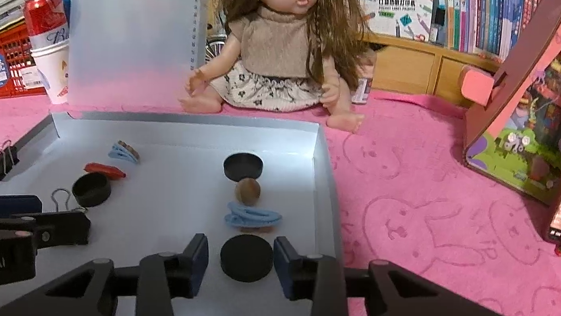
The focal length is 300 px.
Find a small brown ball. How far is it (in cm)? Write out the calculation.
Location: (248, 189)
Edge pixels: (235, 187), (259, 195)
Apparent size = √((259 − 235)² + (195 − 187)²) = 25 px
Real size ≈ 1.9 cm
Depth = focal length × real size ÷ apparent size = 300 × 1.9 ÷ 25 = 22.8 cm
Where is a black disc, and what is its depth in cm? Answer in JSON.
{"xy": [246, 255], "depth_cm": 18.2}
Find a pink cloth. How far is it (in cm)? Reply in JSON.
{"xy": [413, 208], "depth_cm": 22.2}
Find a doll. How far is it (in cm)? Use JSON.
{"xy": [292, 49], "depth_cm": 32.7}
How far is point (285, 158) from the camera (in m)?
0.27
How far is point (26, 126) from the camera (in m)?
0.35
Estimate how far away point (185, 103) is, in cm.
35.0
